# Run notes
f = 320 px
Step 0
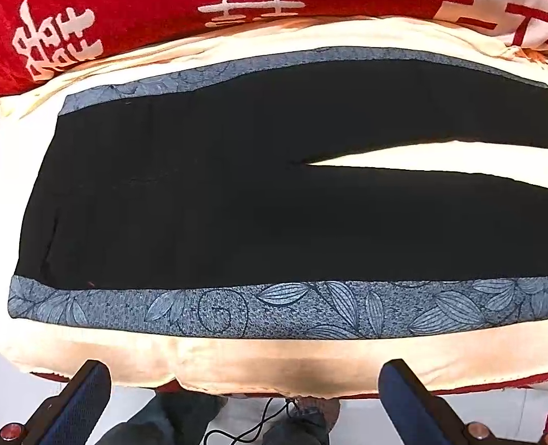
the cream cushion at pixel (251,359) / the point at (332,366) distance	8.6 cm
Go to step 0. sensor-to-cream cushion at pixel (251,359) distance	31.5 cm
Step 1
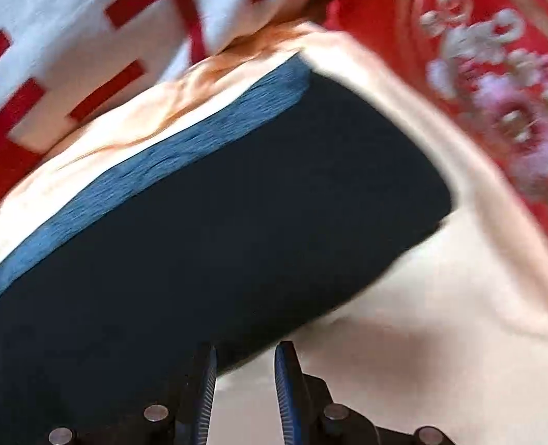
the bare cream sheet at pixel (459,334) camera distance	14.8 cm
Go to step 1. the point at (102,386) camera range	16.2 cm
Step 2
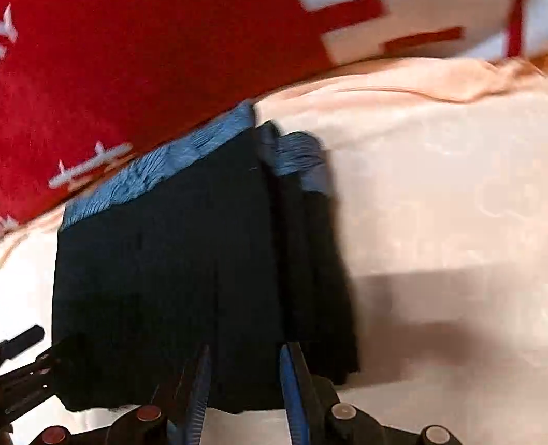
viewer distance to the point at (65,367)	19.5 cm
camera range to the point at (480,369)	15.2 cm
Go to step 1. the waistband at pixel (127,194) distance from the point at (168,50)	13.1 cm
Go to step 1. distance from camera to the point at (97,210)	19.8 cm
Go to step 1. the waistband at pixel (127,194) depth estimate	19.9 cm
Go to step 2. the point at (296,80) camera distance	26.0 cm
